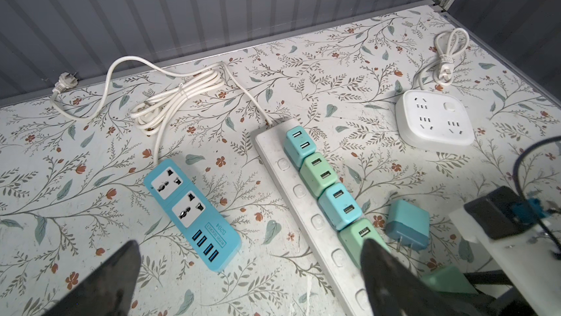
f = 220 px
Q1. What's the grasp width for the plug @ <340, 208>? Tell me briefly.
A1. Roughly 1.6 in.

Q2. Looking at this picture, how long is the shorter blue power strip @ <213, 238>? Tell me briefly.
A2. Approximately 6.3 in.

